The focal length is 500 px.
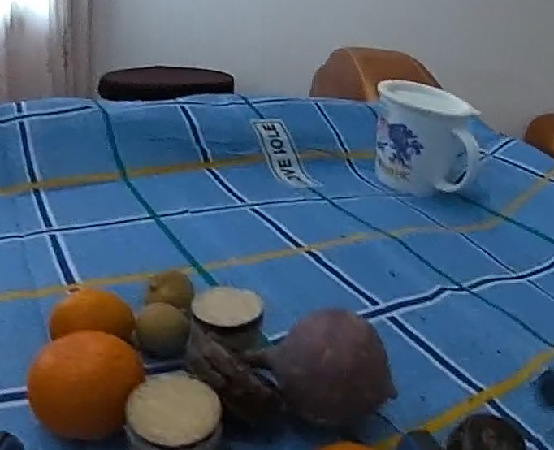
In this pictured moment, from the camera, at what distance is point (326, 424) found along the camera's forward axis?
0.174 metres

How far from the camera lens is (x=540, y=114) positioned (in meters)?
2.521

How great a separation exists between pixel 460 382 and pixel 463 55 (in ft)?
8.455

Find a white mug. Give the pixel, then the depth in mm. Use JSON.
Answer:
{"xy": [426, 149], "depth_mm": 456}

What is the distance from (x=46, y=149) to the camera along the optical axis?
392 millimetres

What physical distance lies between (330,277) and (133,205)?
16.4 centimetres

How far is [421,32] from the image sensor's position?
2.385 metres

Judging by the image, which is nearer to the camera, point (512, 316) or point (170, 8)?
point (512, 316)

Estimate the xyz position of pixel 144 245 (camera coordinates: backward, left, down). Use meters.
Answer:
(-0.315, 0.086, 0.013)

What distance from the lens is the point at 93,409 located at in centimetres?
15.5

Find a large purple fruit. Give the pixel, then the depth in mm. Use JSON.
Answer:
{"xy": [332, 367], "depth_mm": 172}

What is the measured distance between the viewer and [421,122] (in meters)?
0.442

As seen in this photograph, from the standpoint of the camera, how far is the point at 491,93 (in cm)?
249.2

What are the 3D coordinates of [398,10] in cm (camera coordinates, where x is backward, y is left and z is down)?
(-234.4, -64.5, -111.4)

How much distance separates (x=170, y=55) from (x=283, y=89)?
60.7 cm

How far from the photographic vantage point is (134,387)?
0.167 metres

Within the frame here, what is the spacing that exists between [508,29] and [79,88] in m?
2.257

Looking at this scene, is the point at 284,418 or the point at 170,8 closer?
the point at 284,418
